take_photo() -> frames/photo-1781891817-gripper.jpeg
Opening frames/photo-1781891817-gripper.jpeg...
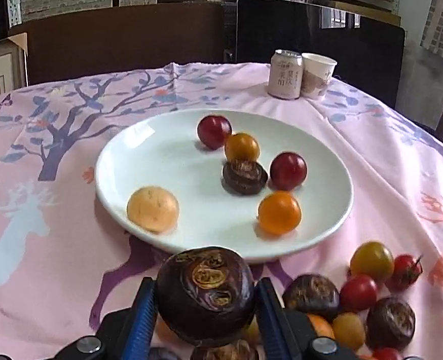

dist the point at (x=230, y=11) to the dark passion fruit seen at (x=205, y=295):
133.4 cm
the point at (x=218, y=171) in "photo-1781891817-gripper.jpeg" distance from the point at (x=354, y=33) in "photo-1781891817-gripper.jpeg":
136.7 cm
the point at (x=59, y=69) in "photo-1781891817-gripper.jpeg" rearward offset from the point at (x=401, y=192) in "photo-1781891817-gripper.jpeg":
73.8 cm
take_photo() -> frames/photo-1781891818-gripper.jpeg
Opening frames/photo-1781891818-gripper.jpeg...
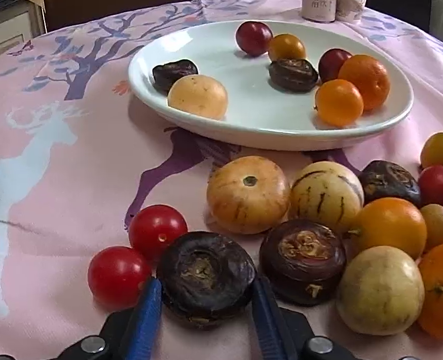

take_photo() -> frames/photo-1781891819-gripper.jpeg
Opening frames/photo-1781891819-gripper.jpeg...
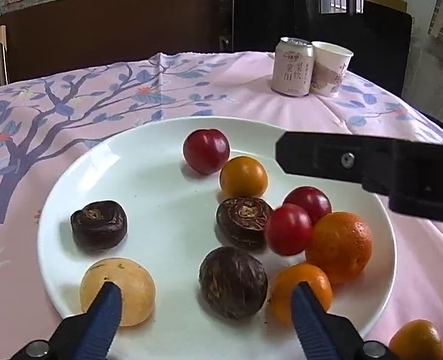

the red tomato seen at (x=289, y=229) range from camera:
18.1 cm
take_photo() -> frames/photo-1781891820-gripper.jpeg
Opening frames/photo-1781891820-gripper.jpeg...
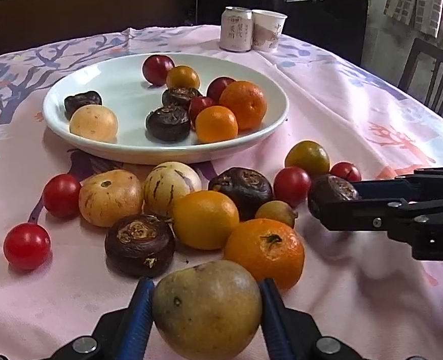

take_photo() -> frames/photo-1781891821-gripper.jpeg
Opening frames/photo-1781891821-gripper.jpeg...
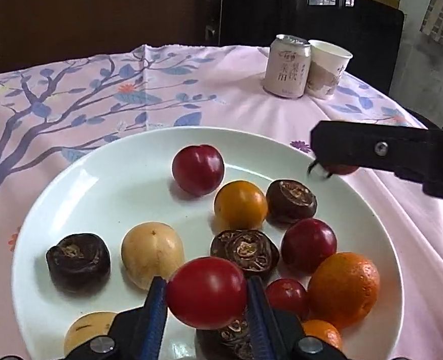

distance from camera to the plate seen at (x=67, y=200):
20.4 cm
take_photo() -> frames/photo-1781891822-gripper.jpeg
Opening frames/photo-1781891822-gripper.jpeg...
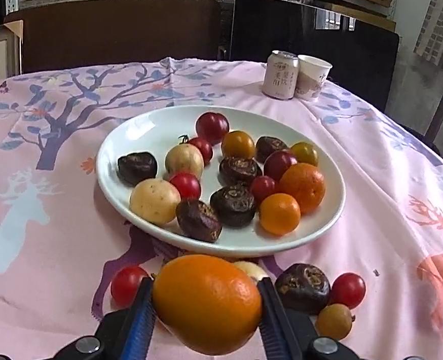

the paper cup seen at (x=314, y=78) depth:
58.7 cm
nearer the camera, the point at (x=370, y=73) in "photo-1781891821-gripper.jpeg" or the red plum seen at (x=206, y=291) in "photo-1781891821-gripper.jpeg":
the red plum seen at (x=206, y=291) in "photo-1781891821-gripper.jpeg"
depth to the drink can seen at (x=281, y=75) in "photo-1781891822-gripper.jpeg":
57.6 cm
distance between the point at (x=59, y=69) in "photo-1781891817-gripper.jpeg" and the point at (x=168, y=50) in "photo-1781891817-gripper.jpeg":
45.2 cm
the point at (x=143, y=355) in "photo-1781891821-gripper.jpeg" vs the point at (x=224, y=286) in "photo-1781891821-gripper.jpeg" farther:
the point at (x=224, y=286) in "photo-1781891821-gripper.jpeg"
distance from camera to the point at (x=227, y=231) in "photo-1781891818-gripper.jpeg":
16.4 cm
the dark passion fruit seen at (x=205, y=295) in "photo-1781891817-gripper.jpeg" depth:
10.2 cm
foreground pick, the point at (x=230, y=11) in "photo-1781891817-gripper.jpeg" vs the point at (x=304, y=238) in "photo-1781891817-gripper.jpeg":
the point at (x=304, y=238) in "photo-1781891817-gripper.jpeg"
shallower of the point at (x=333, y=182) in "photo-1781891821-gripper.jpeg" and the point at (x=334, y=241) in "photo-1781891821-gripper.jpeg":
the point at (x=334, y=241) in "photo-1781891821-gripper.jpeg"
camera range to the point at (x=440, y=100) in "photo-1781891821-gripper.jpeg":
125.9 cm
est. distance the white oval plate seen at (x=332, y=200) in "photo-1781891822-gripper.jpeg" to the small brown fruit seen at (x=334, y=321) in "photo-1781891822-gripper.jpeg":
13.7 cm
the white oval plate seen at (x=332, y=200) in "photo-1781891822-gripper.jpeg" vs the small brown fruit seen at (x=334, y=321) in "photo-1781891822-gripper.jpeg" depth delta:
10.9 cm
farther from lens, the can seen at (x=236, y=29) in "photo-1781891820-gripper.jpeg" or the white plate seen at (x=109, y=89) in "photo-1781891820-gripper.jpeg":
the can
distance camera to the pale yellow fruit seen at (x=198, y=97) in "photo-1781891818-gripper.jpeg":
20.4 cm
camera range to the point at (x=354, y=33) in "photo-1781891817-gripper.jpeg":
130.6 cm
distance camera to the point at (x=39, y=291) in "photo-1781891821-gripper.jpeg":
15.0 cm
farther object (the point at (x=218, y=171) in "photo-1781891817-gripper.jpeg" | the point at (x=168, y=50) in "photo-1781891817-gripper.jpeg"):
the point at (x=168, y=50) in "photo-1781891817-gripper.jpeg"
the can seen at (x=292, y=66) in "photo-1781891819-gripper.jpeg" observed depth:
46.2 cm
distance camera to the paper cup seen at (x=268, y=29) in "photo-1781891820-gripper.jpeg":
58.1 cm
